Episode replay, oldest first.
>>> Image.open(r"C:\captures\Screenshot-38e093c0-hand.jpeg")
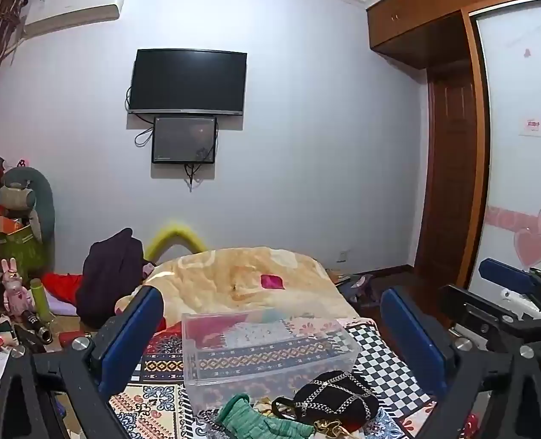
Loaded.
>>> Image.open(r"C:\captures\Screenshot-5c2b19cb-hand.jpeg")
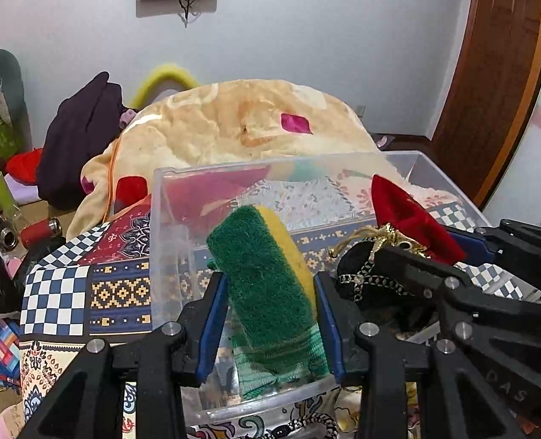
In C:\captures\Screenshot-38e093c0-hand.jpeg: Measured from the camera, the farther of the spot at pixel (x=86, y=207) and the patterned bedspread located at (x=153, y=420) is the spot at pixel (x=86, y=207).
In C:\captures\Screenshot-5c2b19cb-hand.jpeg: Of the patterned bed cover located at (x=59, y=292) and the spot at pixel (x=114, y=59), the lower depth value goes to the patterned bed cover located at (x=59, y=292).
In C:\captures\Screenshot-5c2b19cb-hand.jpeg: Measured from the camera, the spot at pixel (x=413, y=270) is 11 cm away.
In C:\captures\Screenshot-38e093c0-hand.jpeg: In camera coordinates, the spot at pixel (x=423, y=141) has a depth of 213 cm.
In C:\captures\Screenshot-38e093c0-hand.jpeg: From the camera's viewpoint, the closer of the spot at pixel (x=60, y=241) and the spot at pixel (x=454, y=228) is the spot at pixel (x=60, y=241).
